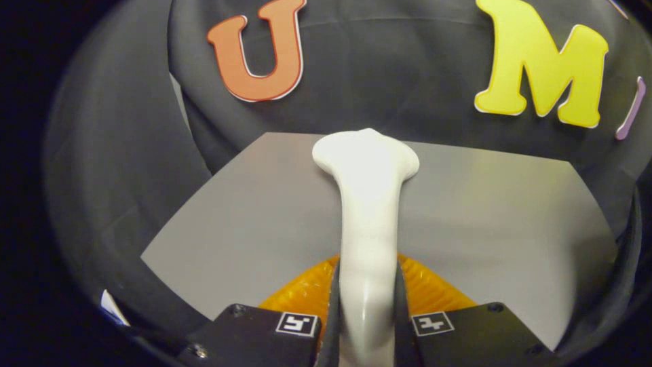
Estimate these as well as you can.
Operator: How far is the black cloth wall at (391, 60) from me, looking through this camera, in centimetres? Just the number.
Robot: 30.7
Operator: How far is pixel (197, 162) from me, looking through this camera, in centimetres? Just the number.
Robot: 56.2
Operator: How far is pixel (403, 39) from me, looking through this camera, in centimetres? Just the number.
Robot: 27.1
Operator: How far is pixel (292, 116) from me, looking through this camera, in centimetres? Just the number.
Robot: 45.4
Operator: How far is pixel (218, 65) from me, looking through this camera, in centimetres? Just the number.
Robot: 39.5
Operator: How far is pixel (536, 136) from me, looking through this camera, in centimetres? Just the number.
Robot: 30.4
